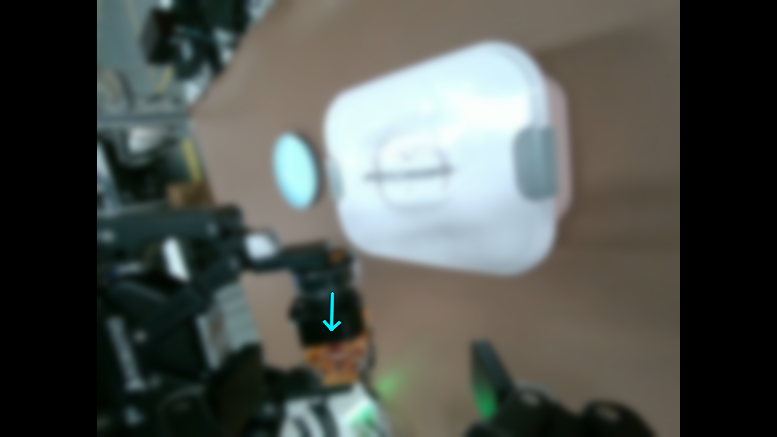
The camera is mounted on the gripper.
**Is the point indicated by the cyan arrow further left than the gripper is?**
yes

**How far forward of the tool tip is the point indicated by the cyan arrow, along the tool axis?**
about 4.4 centimeters

